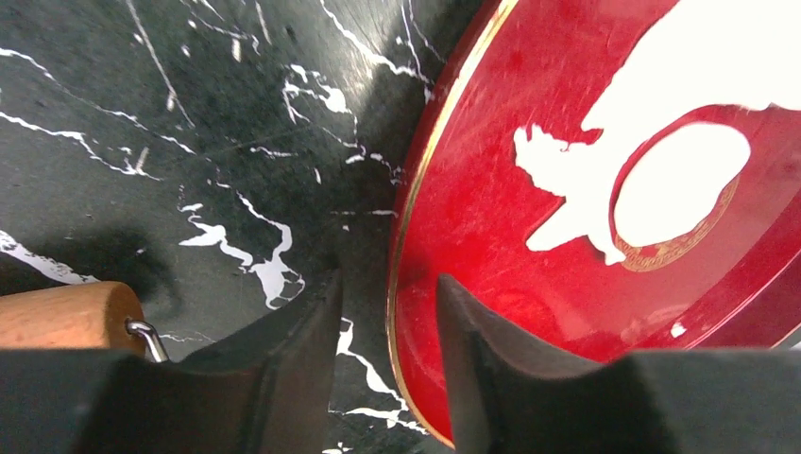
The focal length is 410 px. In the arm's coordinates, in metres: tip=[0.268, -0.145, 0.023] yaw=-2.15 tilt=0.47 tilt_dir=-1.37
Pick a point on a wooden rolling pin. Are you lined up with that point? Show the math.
Wooden rolling pin: at (71, 316)
Spot straight below the gripper: (386, 279)
Error right in the picture: about -0.089 m
Error up in the picture: about 0.022 m, ignoring height (the point only appears below the landing spot because of the viewpoint)
Picture right, in the arm's axes = (cos(yaw), sin(yaw)) = (cos(-2.15), sin(-2.15)) = (-0.547, -0.837)
Picture up, in the arm's axes = (-sin(yaw), cos(yaw)) = (0.837, -0.547)
Move = error right * picture right + error up * picture up = -0.089 * (-0.547, -0.837) + 0.022 * (0.837, -0.547) = (0.067, 0.062) m
Goal = tip + move = (0.268, -0.145) + (0.067, 0.062) = (0.335, -0.083) m
Length of the move = sqrt(0.067^2 + 0.062^2) = 0.091 m
Lined up (within 0.02 m)? 0.091 >= 0.02, so no
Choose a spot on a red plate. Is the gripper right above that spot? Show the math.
Red plate: at (699, 290)
Spot straight below the gripper: (386, 279)
Error right in the picture: about 0.187 m
Error up in the picture: about -0.056 m
Picture right, in the arm's axes = (cos(yaw), sin(yaw)) = (cos(-2.15), sin(-2.15)) = (-0.547, -0.837)
Picture up, in the arm's axes = (-sin(yaw), cos(yaw)) = (0.837, -0.547)
Move = error right * picture right + error up * picture up = 0.187 * (-0.547, -0.837) + (-0.056) * (0.837, -0.547) = (-0.149, -0.126) m
Goal = tip + move = (0.268, -0.145) + (-0.149, -0.126) = (0.119, -0.271) m
Length of the move = sqrt((-0.149)^2 + (-0.126)^2) = 0.195 m
Lined up (within 0.02 m)? 0.195 >= 0.02, so no
